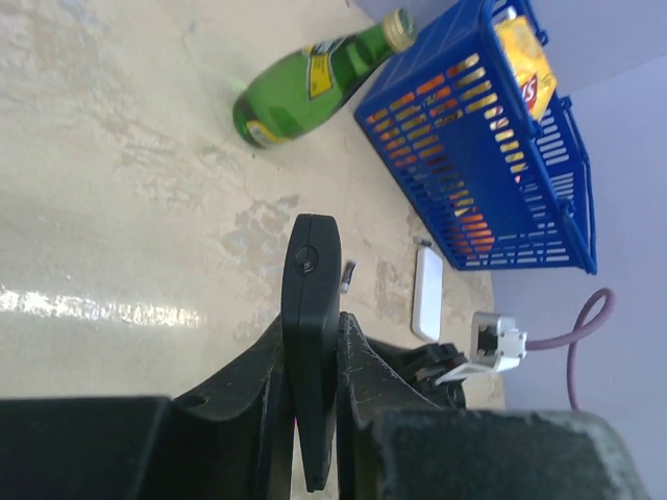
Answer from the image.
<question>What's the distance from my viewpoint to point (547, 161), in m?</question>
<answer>0.749m, roughly.</answer>
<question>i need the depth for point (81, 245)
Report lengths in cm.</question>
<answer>Close to 27.5cm.</answer>
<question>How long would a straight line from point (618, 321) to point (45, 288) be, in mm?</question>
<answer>Best guess: 802mm.</answer>
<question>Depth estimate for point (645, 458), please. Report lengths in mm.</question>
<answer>Roughly 629mm.</answer>
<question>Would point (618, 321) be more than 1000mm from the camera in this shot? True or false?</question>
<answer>false</answer>
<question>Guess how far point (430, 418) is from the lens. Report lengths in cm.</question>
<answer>Looks like 3.2cm.</answer>
